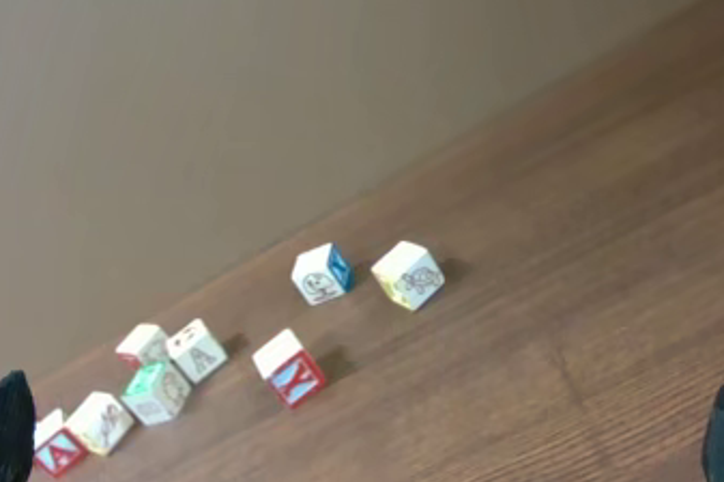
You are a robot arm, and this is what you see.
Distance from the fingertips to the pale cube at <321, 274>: 16.5 inches.
